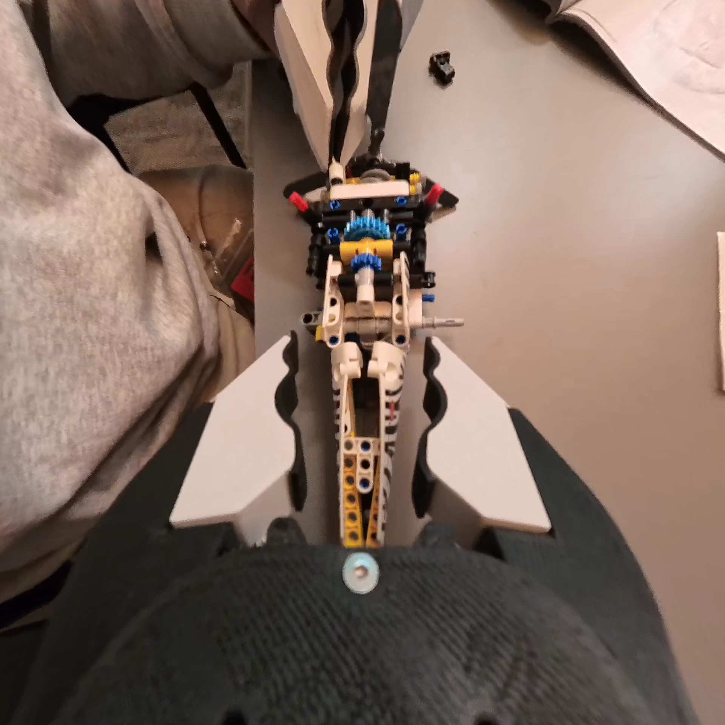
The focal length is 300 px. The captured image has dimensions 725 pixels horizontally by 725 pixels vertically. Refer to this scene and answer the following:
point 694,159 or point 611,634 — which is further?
point 694,159

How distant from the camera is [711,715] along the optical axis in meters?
0.140

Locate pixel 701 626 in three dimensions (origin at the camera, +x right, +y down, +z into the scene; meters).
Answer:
(0.165, 0.129, 0.148)

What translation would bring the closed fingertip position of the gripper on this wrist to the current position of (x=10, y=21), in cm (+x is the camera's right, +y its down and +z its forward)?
(-21.1, -19.0, 2.9)

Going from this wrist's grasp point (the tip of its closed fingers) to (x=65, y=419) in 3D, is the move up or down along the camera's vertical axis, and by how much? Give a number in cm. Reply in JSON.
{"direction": "down", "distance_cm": 4.7}

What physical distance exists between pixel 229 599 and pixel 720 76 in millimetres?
405

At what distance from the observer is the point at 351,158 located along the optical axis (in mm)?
168

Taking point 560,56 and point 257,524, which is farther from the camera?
point 560,56

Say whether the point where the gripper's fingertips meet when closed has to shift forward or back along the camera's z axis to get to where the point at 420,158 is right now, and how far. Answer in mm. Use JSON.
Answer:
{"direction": "forward", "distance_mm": 70}

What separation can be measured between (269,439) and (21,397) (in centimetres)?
17.6

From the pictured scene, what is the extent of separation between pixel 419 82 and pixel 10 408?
0.343 m

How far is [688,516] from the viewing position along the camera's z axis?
0.159 metres

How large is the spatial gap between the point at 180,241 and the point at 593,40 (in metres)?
0.370

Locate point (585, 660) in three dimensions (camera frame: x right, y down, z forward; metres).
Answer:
(0.030, 0.040, 0.041)

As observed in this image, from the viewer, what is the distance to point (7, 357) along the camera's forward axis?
0.518 feet

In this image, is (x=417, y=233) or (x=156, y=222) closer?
(x=417, y=233)

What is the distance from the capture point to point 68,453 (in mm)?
174

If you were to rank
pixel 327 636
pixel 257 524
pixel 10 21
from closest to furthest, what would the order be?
pixel 327 636 → pixel 257 524 → pixel 10 21

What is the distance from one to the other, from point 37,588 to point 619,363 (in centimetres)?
50.8

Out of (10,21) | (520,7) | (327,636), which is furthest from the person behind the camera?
(520,7)

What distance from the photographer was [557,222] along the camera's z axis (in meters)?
0.204

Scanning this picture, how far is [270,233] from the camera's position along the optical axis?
0.709 feet

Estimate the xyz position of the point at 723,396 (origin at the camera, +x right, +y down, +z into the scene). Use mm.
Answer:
(204, 19, 172)

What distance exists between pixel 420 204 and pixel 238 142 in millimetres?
1236

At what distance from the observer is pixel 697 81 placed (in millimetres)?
218

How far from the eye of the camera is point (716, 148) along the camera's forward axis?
20.7cm

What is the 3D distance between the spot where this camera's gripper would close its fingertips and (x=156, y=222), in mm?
214
